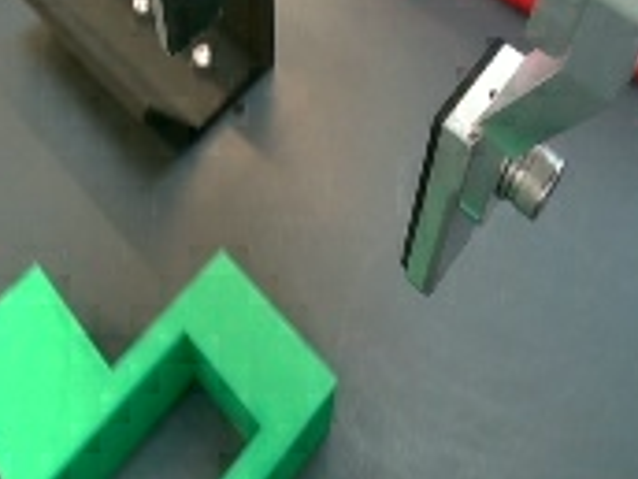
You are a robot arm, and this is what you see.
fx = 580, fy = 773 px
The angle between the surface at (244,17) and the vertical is 0 degrees.
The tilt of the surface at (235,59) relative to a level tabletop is 2 degrees.
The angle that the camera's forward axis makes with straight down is 36 degrees.
